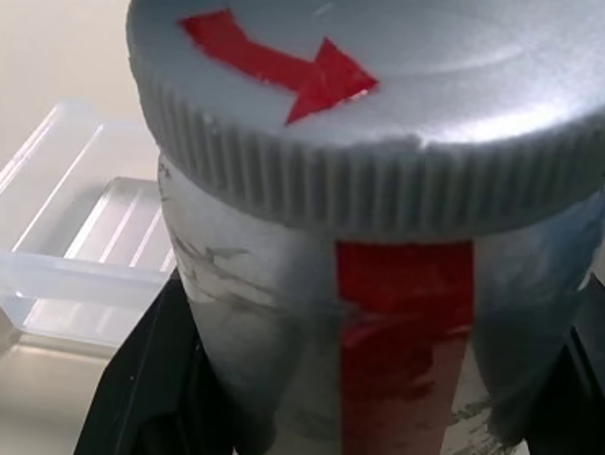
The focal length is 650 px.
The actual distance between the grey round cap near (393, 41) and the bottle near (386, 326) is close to 2.8 centimetres.
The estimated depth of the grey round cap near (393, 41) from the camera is 6.1 centimetres.
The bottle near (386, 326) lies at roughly 6.5 centimetres from the camera.
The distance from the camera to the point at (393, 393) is 7.1 centimetres.
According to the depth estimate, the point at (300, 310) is 6.6 centimetres from the camera.
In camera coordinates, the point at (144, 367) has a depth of 8.6 centimetres.
